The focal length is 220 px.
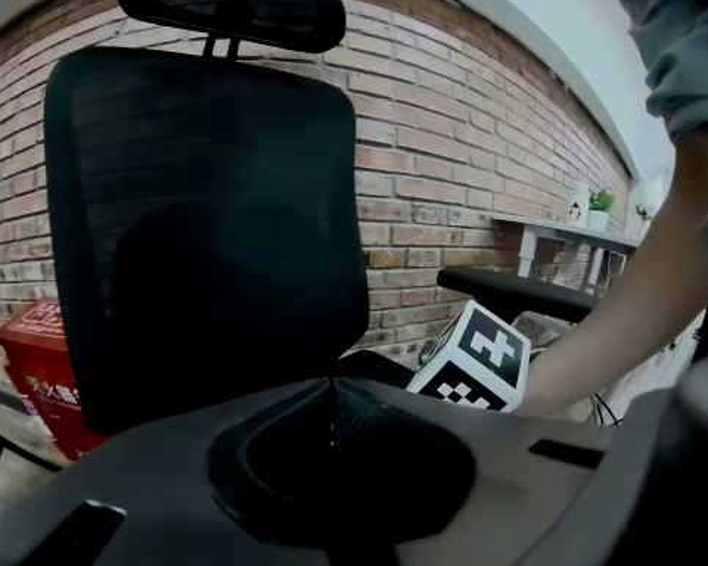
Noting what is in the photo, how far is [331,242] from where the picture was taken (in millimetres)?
371

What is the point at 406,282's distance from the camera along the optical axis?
0.62m

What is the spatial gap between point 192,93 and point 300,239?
285mm

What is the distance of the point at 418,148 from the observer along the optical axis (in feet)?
1.67

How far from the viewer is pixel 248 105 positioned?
0.27 m

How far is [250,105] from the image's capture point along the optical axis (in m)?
0.27

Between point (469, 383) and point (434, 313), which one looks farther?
point (434, 313)

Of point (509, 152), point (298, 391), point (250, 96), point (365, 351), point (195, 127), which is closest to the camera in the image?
point (298, 391)

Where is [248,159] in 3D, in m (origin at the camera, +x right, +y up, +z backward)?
(-0.152, 0.181, -0.276)

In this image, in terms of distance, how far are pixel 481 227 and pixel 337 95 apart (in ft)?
1.88

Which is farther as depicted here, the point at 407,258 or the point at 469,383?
the point at 407,258

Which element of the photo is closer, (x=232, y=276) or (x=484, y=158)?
(x=232, y=276)

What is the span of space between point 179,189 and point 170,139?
76 mm

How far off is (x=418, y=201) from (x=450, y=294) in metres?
0.33

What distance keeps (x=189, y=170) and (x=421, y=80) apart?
1.961 feet

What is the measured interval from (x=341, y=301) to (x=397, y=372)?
174mm

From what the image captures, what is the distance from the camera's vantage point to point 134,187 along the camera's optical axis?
17.8cm

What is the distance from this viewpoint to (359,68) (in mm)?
393

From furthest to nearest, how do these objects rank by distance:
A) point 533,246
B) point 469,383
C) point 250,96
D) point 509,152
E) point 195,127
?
point 509,152 > point 533,246 > point 250,96 > point 195,127 > point 469,383

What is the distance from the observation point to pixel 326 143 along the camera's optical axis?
36.4cm

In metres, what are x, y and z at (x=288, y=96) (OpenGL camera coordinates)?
(-0.112, 0.338, -0.314)

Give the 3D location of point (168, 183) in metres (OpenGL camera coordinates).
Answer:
(-0.229, 0.124, -0.207)

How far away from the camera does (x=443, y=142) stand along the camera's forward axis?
0.53 metres
